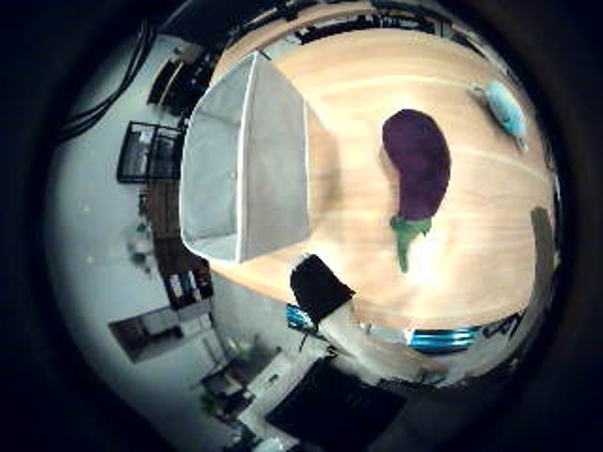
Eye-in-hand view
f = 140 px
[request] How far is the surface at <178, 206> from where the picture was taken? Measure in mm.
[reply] 1589 mm.
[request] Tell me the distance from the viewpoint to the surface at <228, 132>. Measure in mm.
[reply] 331 mm.
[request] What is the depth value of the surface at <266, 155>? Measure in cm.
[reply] 16.8 cm.
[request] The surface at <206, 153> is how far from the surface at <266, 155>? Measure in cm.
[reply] 23.8 cm.
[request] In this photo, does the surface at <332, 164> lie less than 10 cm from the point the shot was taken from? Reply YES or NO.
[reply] NO.
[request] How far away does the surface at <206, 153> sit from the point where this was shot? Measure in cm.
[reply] 28.7 cm.
